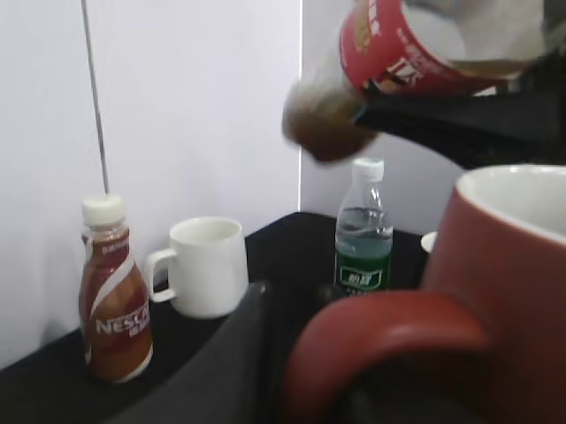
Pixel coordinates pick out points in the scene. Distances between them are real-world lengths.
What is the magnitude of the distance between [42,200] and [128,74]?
0.16m

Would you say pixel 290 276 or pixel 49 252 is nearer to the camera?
pixel 49 252

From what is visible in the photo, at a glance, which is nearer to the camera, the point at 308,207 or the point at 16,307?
the point at 16,307

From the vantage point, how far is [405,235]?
72.0 cm

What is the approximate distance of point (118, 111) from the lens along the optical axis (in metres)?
0.47

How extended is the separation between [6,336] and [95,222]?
0.16 meters

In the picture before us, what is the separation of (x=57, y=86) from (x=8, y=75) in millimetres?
43

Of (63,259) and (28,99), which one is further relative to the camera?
(63,259)

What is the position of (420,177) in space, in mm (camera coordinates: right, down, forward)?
(225, -32, 715)

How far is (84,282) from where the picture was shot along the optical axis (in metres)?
0.37

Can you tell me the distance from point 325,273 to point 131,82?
336 millimetres

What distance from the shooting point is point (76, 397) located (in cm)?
36.5

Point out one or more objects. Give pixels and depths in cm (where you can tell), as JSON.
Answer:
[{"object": "cola bottle", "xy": [424, 53]}, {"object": "Nescafe bottle", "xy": [113, 292], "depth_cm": 36.4}]

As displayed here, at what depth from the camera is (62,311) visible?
448 millimetres

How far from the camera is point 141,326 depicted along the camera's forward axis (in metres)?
0.38

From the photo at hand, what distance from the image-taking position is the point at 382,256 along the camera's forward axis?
0.46 metres

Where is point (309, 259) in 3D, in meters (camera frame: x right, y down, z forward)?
(0.037, 0.089, 0.625)

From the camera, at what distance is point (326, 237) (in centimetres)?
70.8
